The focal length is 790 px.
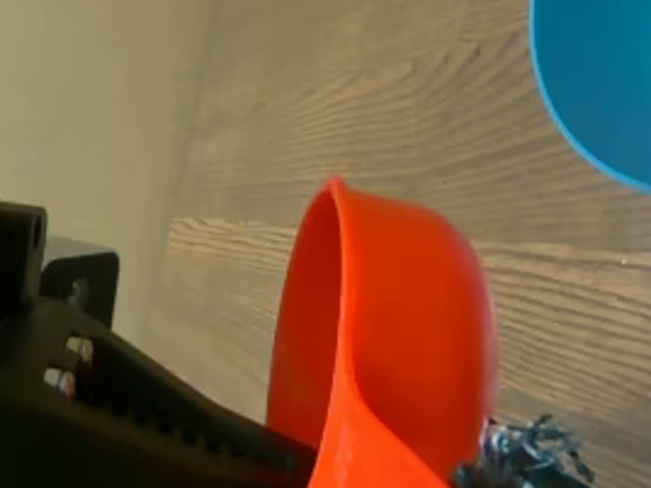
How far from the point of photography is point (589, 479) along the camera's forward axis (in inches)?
14.33

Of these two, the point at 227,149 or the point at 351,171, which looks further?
the point at 227,149

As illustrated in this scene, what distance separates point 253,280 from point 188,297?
16.1cm

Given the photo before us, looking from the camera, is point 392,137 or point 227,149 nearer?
point 392,137

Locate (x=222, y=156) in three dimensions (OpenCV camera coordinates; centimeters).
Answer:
(-11.1, -9.3, 83.7)

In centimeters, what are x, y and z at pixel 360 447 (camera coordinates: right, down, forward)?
(0.4, 2.6, 10.7)

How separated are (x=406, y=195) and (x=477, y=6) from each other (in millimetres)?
124

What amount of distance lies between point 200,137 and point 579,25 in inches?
26.01

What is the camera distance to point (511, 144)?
1.476 ft

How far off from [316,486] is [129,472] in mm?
29

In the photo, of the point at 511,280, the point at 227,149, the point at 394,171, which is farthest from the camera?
the point at 227,149

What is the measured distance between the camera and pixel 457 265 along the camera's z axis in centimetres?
13.3

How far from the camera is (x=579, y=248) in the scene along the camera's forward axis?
1.295 feet

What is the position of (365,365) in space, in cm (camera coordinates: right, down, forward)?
(0.5, 1.7, 12.0)

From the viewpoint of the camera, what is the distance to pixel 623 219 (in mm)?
378

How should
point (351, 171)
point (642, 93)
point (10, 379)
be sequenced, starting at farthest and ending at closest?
point (351, 171) > point (642, 93) > point (10, 379)

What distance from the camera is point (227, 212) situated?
78.7 centimetres

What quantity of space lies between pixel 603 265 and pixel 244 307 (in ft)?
1.240

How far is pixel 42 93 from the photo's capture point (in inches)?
32.48

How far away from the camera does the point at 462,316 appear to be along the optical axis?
0.128 metres

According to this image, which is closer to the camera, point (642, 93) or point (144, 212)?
point (642, 93)

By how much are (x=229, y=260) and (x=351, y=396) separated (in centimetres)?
64.7

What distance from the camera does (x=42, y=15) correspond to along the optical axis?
0.814 metres
